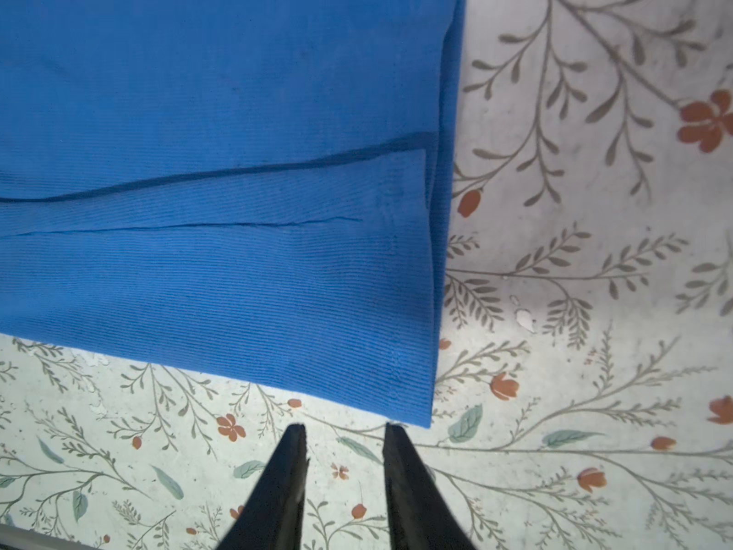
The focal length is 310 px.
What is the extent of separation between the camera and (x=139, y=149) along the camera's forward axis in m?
0.13

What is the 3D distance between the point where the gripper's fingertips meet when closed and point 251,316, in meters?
0.08

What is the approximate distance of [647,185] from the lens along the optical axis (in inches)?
4.70

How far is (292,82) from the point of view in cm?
12.1

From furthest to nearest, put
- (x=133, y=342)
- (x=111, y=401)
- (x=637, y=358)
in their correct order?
1. (x=111, y=401)
2. (x=133, y=342)
3. (x=637, y=358)

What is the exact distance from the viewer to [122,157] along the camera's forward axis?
13.5 cm

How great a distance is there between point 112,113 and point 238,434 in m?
0.17

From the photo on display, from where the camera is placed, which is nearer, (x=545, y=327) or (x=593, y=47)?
(x=593, y=47)

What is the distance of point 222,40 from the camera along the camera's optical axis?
4.75 inches

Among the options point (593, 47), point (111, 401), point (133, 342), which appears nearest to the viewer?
point (593, 47)

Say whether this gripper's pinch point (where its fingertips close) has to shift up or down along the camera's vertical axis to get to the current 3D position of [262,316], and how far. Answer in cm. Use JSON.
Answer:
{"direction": "up", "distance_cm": 2.9}

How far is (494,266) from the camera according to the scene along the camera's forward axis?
135mm

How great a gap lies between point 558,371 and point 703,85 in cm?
10.9

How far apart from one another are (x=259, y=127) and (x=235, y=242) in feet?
0.16

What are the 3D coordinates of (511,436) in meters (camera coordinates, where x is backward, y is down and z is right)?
(-0.152, 0.071, 0.068)

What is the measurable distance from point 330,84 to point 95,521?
1.102 ft

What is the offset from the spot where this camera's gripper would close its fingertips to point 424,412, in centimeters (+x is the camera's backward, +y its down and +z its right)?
(-5.4, 1.3, 3.4)

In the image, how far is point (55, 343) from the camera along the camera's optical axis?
0.18 m

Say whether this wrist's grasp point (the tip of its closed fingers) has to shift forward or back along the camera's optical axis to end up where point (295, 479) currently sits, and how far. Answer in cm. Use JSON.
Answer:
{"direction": "back", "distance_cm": 2.1}

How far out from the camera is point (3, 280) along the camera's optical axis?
174 mm

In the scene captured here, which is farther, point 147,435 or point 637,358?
point 147,435

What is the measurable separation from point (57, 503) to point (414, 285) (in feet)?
1.08

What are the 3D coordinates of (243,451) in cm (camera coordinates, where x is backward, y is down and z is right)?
(-18.3, 10.0, -7.5)

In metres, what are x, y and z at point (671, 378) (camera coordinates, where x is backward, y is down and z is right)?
(-0.134, 0.039, 0.123)

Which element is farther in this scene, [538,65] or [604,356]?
[604,356]

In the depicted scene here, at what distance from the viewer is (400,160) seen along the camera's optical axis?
12.2 centimetres

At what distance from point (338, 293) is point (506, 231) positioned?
0.08 m
